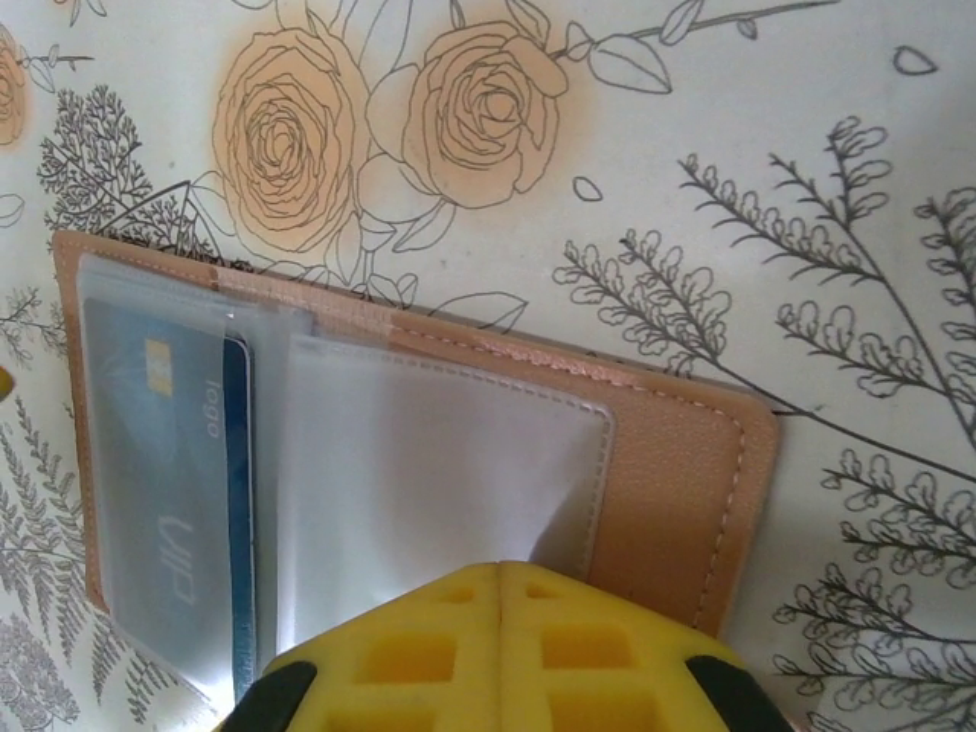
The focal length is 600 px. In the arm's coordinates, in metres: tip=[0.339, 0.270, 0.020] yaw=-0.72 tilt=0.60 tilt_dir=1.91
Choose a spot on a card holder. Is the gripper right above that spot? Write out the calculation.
Card holder: pixel (424, 465)
Where the gripper would land: (515, 578)
Error right in the image ≈ -0.017 m
Error up in the image ≈ 0.017 m
Image right, in the arm's axes = (cos(yaw), sin(yaw)) = (cos(-0.72), sin(-0.72)) = (0.752, -0.659)
Image up, in the arm's axes = (-sin(yaw), cos(yaw)) = (0.659, 0.752)
Move = error right * image right + error up * image up = -0.017 * (0.752, -0.659) + 0.017 * (0.659, 0.752) = (-0.002, 0.024) m
New position = tip + move = (0.339, 0.270) + (-0.002, 0.024) = (0.337, 0.294) m
Length of the move = sqrt((-0.002)^2 + 0.024^2) = 0.024 m
Lined up (within 0.02 m)? 0.024 >= 0.02, so no
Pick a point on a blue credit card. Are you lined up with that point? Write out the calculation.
Blue credit card: pixel (168, 382)
Where the gripper would land: (515, 578)
Error right in the image ≈ -0.085 m
Error up in the image ≈ 0.027 m
Image right, in the arm's axes = (cos(yaw), sin(yaw)) = (cos(-0.72), sin(-0.72)) = (0.752, -0.659)
Image up, in the arm's axes = (-sin(yaw), cos(yaw)) = (0.659, 0.752)
Move = error right * image right + error up * image up = -0.085 * (0.752, -0.659) + 0.027 * (0.659, 0.752) = (-0.046, 0.076) m
New position = tip + move = (0.339, 0.270) + (-0.046, 0.076) = (0.293, 0.346) m
Length of the move = sqrt((-0.046)^2 + 0.076^2) = 0.089 m
Lined up (within 0.02 m)? 0.089 >= 0.02, so no
